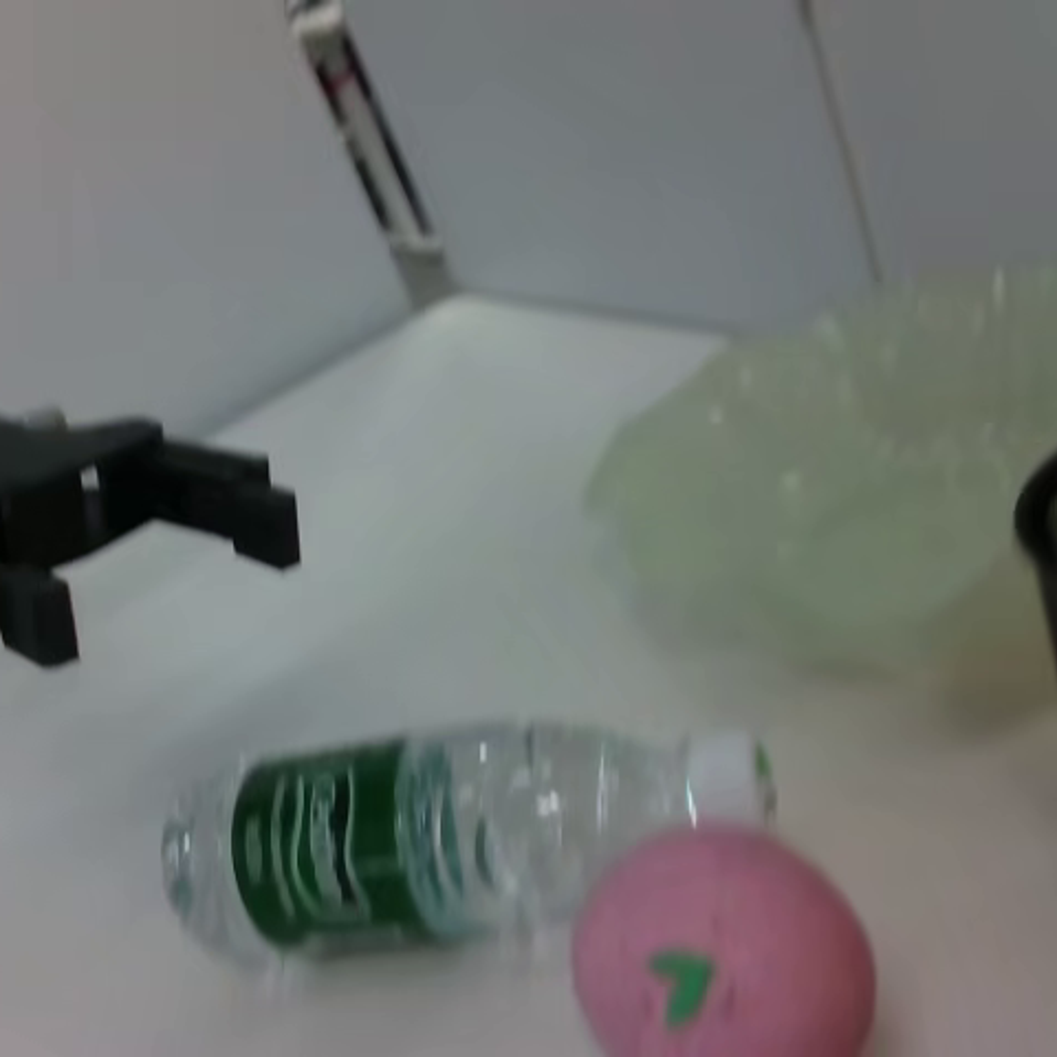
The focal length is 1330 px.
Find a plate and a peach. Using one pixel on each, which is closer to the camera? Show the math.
Plate: pixel (840, 496), depth ≈ 52.2 cm
Peach: pixel (723, 943), depth ≈ 29.4 cm
Compare the depths: 29.4 < 52.2
Closer to the camera: peach
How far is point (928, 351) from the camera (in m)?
0.528
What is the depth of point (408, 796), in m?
0.378
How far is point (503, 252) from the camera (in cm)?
87.9
